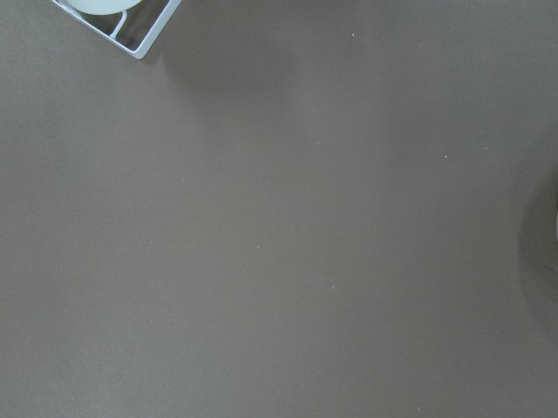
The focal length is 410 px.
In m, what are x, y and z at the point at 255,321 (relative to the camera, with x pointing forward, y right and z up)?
(0.350, -0.021, -0.095)

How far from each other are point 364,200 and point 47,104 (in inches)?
11.31

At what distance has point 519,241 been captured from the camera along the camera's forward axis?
1.152 ft

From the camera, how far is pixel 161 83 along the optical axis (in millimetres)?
351

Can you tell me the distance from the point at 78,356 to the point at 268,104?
0.897 feet

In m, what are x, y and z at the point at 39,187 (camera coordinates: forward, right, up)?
(0.350, -0.207, 0.021)

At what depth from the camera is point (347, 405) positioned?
13.78 inches

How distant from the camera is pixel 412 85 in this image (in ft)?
1.15

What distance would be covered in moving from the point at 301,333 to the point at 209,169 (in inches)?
6.39

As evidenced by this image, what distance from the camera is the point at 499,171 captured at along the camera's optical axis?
13.83 inches

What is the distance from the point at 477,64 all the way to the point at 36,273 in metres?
0.42

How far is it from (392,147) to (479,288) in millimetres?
143

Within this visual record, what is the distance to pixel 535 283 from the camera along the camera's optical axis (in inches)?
13.82

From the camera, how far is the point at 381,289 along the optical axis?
35.1 centimetres

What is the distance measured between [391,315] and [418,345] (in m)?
0.03

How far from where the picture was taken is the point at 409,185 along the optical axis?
351 mm

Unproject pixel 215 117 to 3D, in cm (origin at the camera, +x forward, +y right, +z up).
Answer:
(35.1, -5.5, 8.2)

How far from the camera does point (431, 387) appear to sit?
1.149 feet
